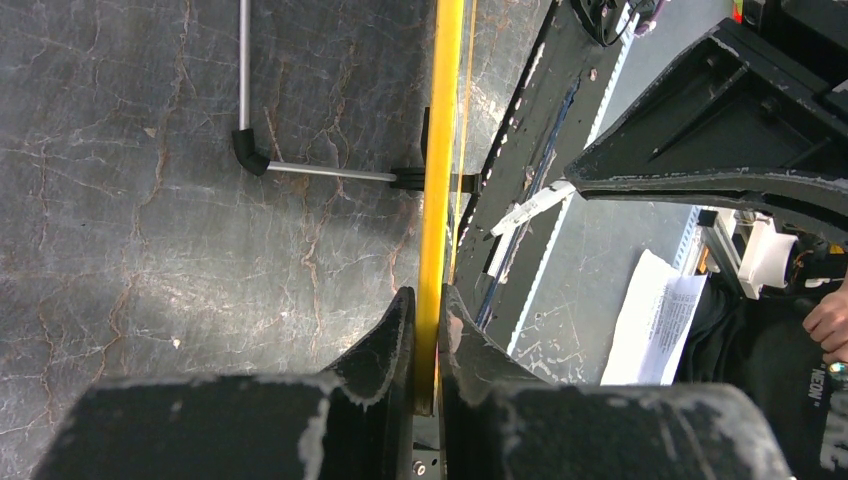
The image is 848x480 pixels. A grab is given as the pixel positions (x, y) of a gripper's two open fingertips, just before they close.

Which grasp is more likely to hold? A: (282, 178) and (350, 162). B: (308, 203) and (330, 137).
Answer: B

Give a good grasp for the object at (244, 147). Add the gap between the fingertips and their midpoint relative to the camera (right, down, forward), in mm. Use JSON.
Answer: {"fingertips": [[306, 192], [317, 145]], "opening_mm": 28, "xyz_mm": [-69, -42, 253]}

